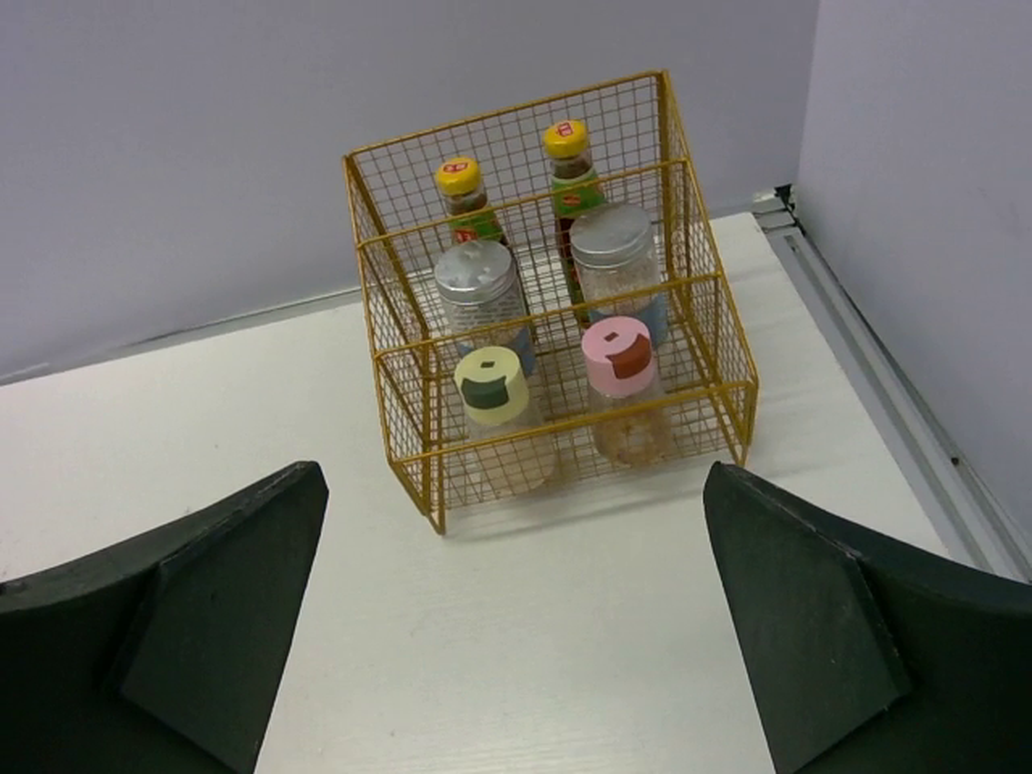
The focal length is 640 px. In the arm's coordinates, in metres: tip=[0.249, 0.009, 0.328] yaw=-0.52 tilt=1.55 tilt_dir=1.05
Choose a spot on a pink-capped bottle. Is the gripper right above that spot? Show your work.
Pink-capped bottle: pixel (618, 355)
Where the gripper would land: (631, 747)
Offset right in the image ≈ 0.027 m, after correcting for the viewing angle (in raw pixels, the point is left of the landing spot)
Offset up in the image ≈ 0.201 m
Image right, in the arm's axes = (cos(yaw), sin(yaw)) = (cos(-0.52), sin(-0.52)) = (0.868, -0.497)
Image up, in the arm's axes = (-sin(yaw), cos(yaw)) = (0.497, 0.868)
Move = offset right × image right + offset up × image up = 0.027 × (0.868, -0.497) + 0.201 × (0.497, 0.868) = (0.123, 0.161) m
Target = tip + move = (0.249, 0.009) + (0.123, 0.161) = (0.372, 0.170) m
Distance to move = √(0.123² + 0.161²) = 0.203 m
Lined up (within 0.02 m)? 0.203 ≥ 0.02, so no
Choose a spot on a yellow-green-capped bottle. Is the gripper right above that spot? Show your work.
Yellow-green-capped bottle: pixel (491, 384)
Where the gripper would land: (631, 747)
Offset right in the image ≈ -0.059 m
Offset up in the image ≈ 0.193 m
Image right, in the arm's axes = (cos(yaw), sin(yaw)) = (cos(-0.52), sin(-0.52)) = (0.868, -0.497)
Image up, in the arm's axes = (-sin(yaw), cos(yaw)) = (0.497, 0.868)
Move = offset right × image right + offset up × image up = -0.059 × (0.868, -0.497) + 0.193 × (0.497, 0.868) = (0.045, 0.197) m
Target = tip + move = (0.249, 0.009) + (0.045, 0.197) = (0.294, 0.206) m
Distance to move = √(0.045² + 0.197²) = 0.202 m
Lined up (within 0.02 m)? 0.202 ≥ 0.02, so no
